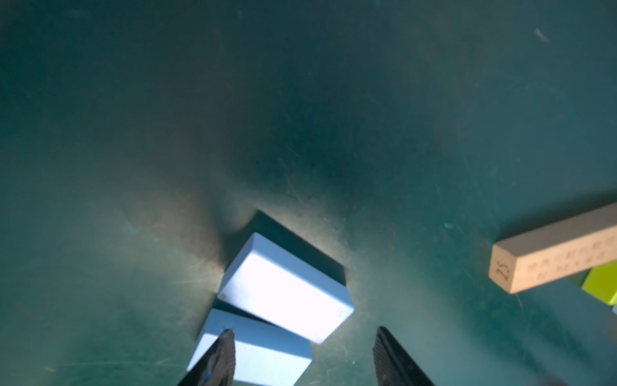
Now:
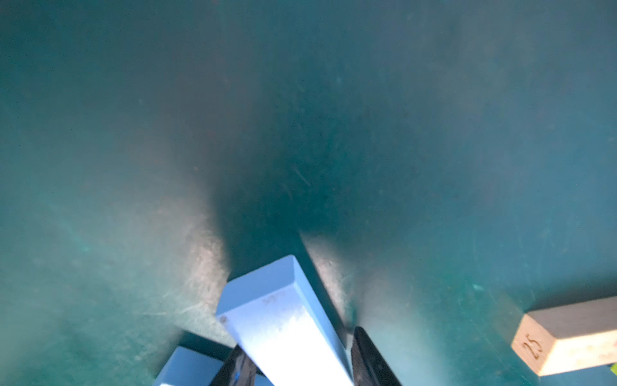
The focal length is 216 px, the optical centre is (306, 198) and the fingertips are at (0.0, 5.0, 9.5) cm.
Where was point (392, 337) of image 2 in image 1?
[385, 278]
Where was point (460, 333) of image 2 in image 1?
[443, 269]
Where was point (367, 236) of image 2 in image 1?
[350, 192]
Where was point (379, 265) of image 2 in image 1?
[364, 216]
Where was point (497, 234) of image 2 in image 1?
[454, 177]
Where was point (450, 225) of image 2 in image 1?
[415, 175]
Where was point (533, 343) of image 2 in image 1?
[502, 267]
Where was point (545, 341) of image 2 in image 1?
[510, 262]
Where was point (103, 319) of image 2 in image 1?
[151, 292]
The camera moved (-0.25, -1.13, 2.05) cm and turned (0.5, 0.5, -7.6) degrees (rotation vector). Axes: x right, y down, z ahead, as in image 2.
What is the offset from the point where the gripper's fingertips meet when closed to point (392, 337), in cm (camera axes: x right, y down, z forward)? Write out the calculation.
Same point in image 1: (385, 278)
Lens distortion: small
Corrected for the turn = (385, 278) rotated by (-0.5, -0.5, 7.6) degrees = (372, 290)
Parallax in y = 290 − 337 = -47 px
Pixels from centre = 290 − 198 = 92 px
Depth = (focal length × move down − pixels from centre × move ahead) / parallax = (216 × (-1.13) − 92 × 2.05) / (-47) = (-244.08 − 188.6) / (-47) = -432.68 / (-47) = 9.2 cm
Right of the camera ≈ 3.7 cm
Down from the camera ≈ 5.6 cm
From the fingertips = (right, down, depth) − fingertips = (3.7, 5.6, 9.2) − (0.0, 5.0, 9.5) = (3.7, 0.6, -0.3) cm
Between the fingers? maybe
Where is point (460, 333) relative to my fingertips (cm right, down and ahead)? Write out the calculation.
Same point in image 1: (443, 269)
Lens distortion: small
Corrected for the turn = (443, 269) rotated by (-0.5, -0.5, 7.6) degrees = (430, 288)
Parallax in y = 288 − 333 = -45 px
Pixels from centre = 288 − 198 = 90 px
Depth = (focal length × move down − pixels from centre × move ahead) / parallax = (216 × (-1.13) − 90 × 2.05) / (-45) = (-244.08 − 184.5) / (-45) = -428.58 / (-45) = 9.5 cm
Right of the camera ≈ 6.8 cm
Down from the camera ≈ 5.6 cm
From the fingertips = (right, down, depth) − fingertips = (6.8, 5.6, 9.5) − (0.0, 5.0, 9.5) = (6.8, 0.6, 0.0) cm
Between the fingers? no
